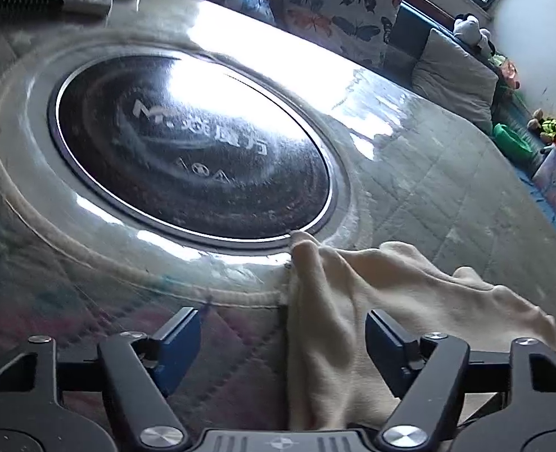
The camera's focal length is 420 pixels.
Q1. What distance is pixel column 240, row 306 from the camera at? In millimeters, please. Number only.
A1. 216

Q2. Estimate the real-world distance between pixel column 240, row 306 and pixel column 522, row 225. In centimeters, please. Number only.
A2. 47.6

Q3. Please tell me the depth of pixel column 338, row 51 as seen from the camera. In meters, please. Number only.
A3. 1.870

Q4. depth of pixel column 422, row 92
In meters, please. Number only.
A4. 2.097

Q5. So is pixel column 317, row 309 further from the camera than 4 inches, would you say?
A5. Yes

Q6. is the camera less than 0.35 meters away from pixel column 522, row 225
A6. No

